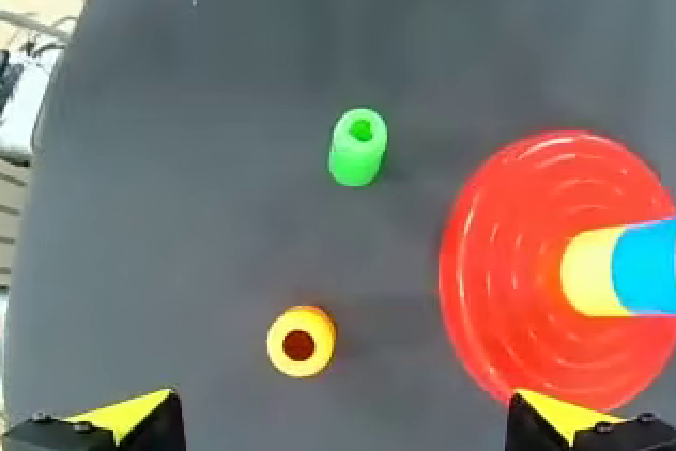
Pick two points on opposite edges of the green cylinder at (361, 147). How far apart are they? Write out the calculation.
Real span ~ 2.4 cm
Opposite edges: (330, 147), (383, 147)
Span in the image = 383 - 330 = 53 px
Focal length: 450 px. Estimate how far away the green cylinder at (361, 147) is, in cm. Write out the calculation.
Distance from the camera = focal length * real span / span in the image = 450 * 2.4 / 53 = 20.4 cm
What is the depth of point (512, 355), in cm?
21.9
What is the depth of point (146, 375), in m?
0.230
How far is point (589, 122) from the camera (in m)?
0.261
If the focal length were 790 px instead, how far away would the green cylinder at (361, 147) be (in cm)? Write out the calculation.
Distance from the camera = focal length * real span / span in the image = 790 * 2.4 / 53 = 35.8 cm
